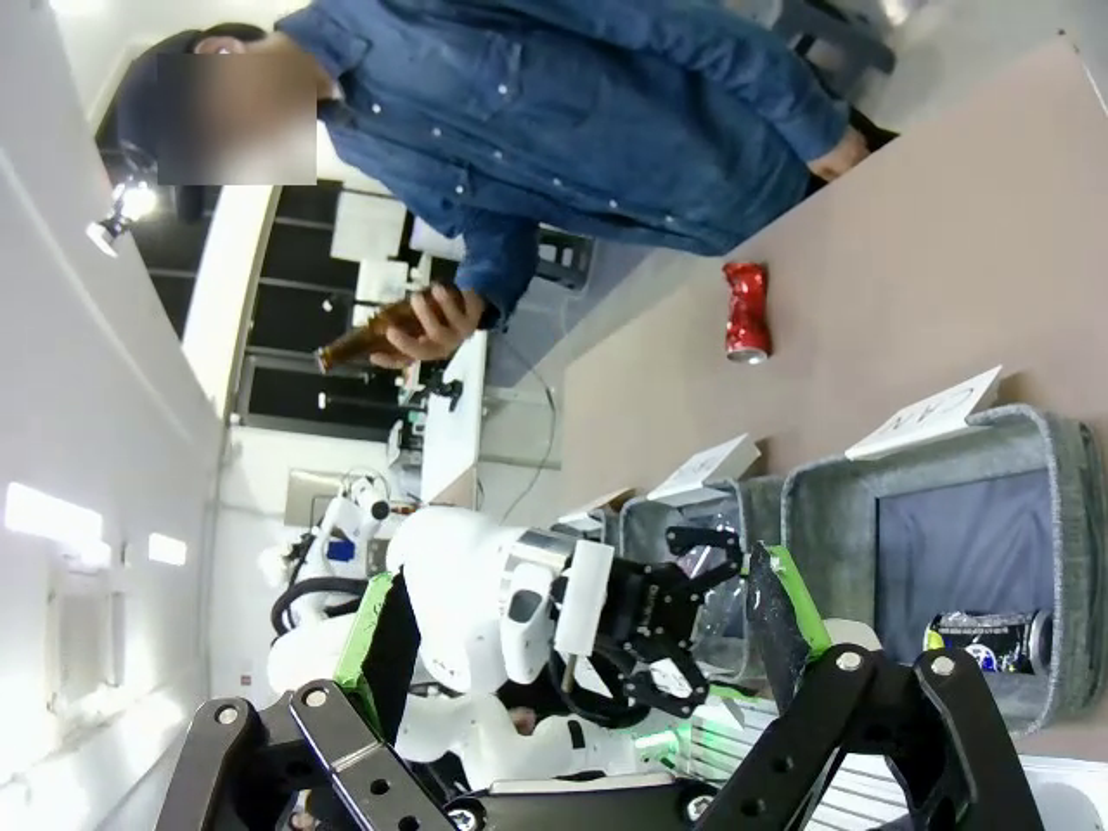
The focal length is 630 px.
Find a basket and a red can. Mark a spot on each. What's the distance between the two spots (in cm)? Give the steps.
Basket: pixel (970, 468), depth ≈ 44.9 cm
Red can: pixel (747, 312), depth ≈ 75.3 cm
Gap across the image ≈ 20.8 cm
Depth gap = 75.3 - 44.9 = 30.4 cm
Straight-line distance = sqrt(gap across the image^2 + depth gap^2) = sqrt(20.8^2 + 30.4^2) = 36.8 cm
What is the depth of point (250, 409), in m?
5.754
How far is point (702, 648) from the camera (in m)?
0.782
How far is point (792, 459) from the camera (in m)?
0.700
